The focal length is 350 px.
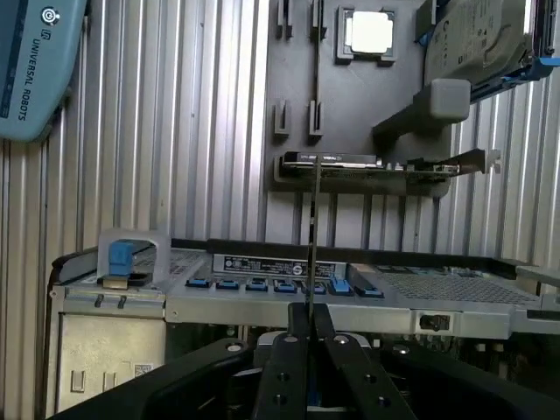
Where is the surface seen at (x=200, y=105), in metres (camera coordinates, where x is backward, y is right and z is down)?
(-0.375, -0.085, -0.118)

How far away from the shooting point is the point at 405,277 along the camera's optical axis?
12.40 inches

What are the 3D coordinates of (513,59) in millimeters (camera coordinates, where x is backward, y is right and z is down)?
(-246, 169, -111)

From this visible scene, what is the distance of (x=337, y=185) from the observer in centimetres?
37.7

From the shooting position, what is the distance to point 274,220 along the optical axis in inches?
15.14

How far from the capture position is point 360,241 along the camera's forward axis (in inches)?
15.45

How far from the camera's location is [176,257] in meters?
0.328

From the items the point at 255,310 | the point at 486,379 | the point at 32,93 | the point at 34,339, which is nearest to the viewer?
the point at 486,379

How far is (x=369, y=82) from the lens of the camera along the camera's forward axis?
0.374 metres

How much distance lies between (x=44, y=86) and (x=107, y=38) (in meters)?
0.087

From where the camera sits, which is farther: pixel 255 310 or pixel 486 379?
pixel 255 310

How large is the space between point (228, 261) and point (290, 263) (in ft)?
0.215

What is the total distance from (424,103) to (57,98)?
1.103 feet

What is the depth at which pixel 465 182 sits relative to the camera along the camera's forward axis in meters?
0.395

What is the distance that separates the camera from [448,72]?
1.067 ft

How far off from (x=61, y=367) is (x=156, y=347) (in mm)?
60

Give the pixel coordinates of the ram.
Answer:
(311, 237)

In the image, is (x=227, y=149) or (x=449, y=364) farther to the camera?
(x=227, y=149)
